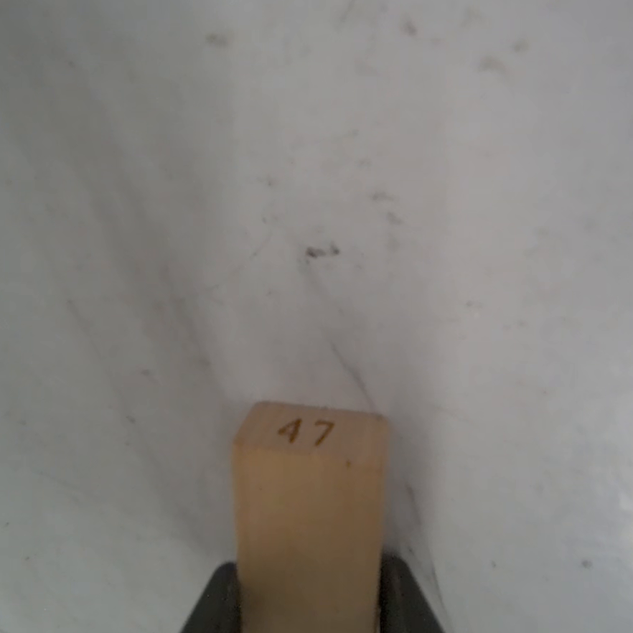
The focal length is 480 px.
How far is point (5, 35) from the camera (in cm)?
7.9
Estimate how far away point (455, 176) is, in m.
0.070
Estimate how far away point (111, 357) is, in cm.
9.3
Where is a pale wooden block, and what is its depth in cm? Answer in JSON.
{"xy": [309, 460], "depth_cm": 7.3}
